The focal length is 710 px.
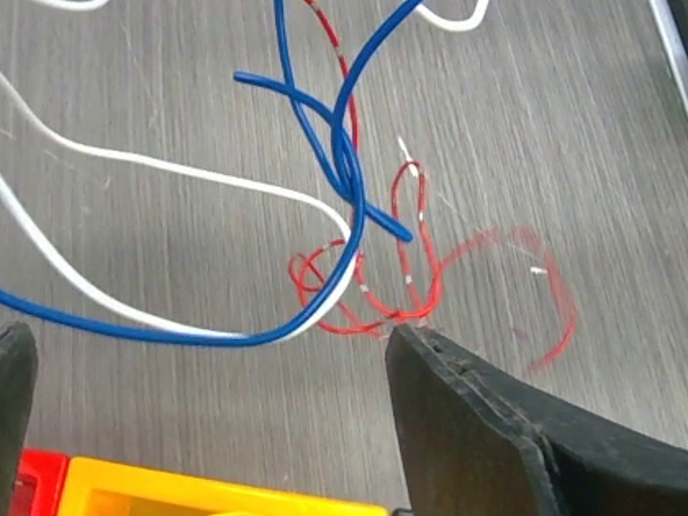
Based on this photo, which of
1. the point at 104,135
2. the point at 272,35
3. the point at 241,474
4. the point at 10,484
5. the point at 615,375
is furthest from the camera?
the point at 272,35

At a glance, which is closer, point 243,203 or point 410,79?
point 243,203

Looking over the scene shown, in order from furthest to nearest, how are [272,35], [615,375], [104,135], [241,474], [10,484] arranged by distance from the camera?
[272,35]
[104,135]
[615,375]
[241,474]
[10,484]

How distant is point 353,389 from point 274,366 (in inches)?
1.58

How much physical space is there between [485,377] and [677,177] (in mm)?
331

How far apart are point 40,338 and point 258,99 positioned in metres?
0.181

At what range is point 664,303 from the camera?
0.378 m

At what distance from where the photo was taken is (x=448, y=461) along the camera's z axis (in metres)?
0.116

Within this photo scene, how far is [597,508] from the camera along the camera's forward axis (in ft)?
0.243

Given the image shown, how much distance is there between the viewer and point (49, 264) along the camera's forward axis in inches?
14.33

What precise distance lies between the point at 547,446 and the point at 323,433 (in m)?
0.266

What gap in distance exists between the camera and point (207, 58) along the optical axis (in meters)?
0.415

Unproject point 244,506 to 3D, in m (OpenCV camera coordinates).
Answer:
(-0.037, 0.091, 0.255)

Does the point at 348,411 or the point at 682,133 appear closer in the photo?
the point at 348,411

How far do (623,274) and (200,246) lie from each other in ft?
0.711

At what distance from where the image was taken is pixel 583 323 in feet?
1.220

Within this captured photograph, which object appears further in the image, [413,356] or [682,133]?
[682,133]

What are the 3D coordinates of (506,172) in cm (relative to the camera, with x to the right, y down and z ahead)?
(8.6, -4.6, 39.9)

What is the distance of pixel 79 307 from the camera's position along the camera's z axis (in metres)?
0.357

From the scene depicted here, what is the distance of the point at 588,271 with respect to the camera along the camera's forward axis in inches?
15.03

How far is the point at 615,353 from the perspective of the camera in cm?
36.7

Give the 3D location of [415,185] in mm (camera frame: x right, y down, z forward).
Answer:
(37, -39, 394)

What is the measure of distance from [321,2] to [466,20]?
8.6 centimetres
